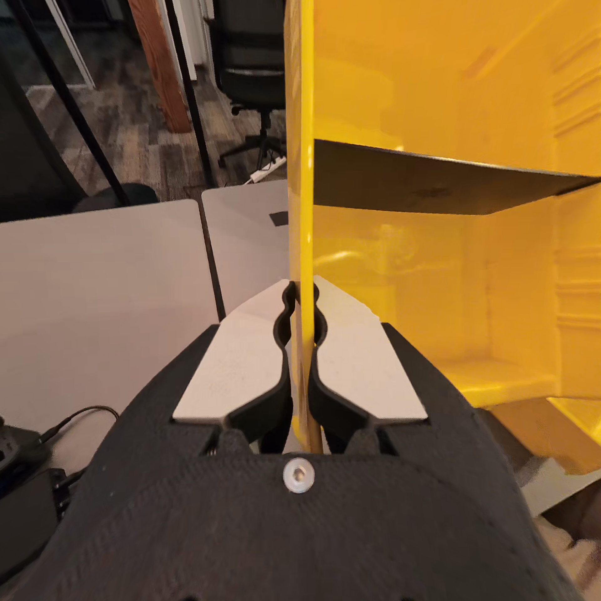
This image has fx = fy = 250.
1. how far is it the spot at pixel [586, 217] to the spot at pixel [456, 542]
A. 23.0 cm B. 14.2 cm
A.
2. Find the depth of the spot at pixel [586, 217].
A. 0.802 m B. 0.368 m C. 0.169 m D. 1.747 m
C.
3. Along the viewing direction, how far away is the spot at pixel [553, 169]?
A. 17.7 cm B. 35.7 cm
A.
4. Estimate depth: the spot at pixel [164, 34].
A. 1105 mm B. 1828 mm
B.
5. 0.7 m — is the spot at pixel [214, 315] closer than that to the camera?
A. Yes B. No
A.
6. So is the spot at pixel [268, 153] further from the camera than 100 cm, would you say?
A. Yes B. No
A.
